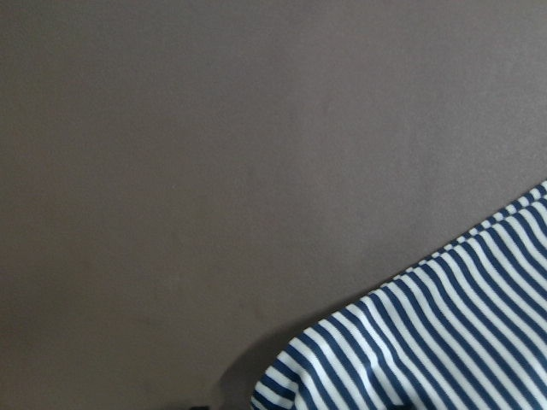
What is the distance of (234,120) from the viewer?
162 mm

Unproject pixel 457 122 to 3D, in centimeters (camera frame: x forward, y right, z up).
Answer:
(16.5, 7.7, 3.5)

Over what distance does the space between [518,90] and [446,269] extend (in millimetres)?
82

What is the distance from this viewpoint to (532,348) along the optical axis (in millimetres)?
151

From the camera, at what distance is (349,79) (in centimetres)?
16.6

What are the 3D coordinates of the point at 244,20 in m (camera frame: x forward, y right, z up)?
(0.165, -0.012, 0.078)

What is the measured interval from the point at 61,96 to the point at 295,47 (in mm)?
97

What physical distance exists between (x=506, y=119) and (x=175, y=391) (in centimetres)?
17.4

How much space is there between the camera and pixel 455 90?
0.166 m

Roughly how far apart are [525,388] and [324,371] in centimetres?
7.6

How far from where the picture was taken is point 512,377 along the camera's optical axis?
149 millimetres

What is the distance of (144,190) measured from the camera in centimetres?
15.9

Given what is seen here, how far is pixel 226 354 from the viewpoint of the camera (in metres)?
0.156

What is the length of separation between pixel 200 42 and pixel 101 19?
0.042m

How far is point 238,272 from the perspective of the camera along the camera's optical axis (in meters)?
0.159

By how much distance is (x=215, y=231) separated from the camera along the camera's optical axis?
0.522 feet

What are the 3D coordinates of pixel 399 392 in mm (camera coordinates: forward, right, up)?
(148, 47, -69)

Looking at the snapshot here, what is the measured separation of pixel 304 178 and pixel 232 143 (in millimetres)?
33
